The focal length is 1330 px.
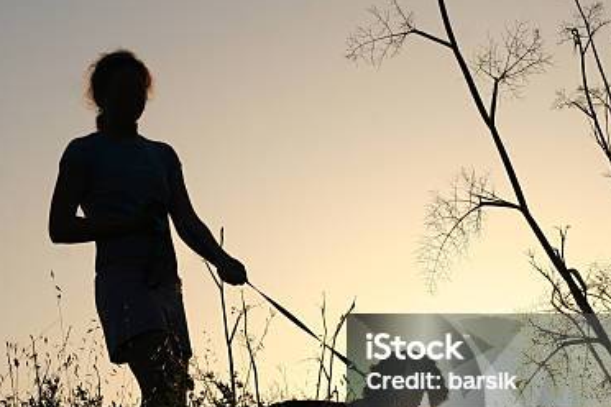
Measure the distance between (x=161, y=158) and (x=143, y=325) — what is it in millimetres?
891

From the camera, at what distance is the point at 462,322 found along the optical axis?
9.31 meters

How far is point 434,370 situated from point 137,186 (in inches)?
84.7

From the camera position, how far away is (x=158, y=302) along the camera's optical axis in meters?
5.77

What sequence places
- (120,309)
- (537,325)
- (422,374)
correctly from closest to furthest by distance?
1. (120,309)
2. (422,374)
3. (537,325)

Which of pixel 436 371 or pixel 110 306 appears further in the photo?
pixel 436 371

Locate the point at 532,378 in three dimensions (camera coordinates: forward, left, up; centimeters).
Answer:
(806, -138, -106)

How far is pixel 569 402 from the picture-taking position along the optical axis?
26.9 ft

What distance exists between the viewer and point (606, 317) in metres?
9.05

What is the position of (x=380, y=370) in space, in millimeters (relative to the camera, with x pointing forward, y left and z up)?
(6966, -393, -876)

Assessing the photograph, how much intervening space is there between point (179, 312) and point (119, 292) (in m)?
0.31

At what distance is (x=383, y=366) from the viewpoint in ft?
23.0

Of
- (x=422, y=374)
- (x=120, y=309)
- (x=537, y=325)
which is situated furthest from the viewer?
(x=537, y=325)

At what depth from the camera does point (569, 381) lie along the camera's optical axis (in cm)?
841

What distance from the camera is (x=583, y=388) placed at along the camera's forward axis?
8.38 metres

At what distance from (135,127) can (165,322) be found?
1.01 metres

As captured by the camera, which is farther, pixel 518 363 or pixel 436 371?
pixel 518 363

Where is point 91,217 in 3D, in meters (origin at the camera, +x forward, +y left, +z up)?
(5.98, 0.97, -0.06)

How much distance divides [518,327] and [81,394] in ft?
12.8

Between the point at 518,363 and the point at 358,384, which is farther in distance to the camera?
the point at 518,363

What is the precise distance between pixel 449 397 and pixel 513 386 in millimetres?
992

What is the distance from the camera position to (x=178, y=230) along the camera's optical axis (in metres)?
6.26

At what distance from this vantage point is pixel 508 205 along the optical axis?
7.82 meters
